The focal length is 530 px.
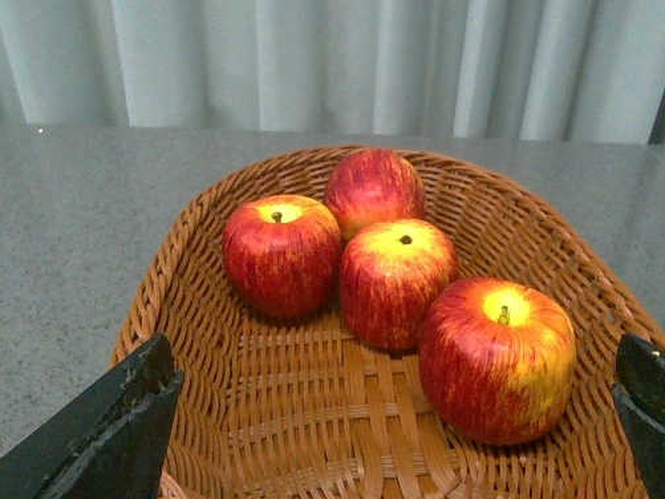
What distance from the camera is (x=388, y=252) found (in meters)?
0.281

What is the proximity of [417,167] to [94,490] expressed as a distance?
35.9 centimetres

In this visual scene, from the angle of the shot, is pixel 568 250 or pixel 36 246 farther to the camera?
pixel 36 246

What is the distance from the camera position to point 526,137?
25.60 inches

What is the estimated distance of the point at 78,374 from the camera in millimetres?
300

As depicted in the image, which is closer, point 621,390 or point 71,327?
point 621,390

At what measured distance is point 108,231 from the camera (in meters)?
0.434

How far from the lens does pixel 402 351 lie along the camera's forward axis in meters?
0.298

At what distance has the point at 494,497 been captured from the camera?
22.5 centimetres

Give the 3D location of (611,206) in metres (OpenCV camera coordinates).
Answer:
(0.261, -0.040, 0.489)

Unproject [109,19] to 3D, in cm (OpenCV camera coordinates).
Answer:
(-26.4, -27.3, 61.7)

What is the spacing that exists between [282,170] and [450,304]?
202mm

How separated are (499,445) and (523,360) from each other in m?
0.048

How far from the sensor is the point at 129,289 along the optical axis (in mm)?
368

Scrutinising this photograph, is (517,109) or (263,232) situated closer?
(263,232)

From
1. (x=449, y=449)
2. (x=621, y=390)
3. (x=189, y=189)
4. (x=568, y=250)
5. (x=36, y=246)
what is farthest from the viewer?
(x=189, y=189)

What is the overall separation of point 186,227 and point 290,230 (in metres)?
0.066

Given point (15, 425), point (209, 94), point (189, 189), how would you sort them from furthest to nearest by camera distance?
point (209, 94) > point (189, 189) > point (15, 425)

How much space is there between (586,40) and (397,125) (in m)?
0.239

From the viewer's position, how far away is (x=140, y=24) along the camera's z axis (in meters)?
0.589

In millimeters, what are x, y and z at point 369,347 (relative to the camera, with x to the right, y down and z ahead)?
(21, 55, 303)

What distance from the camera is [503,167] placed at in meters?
0.566

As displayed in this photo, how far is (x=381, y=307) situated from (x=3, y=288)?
0.884 feet
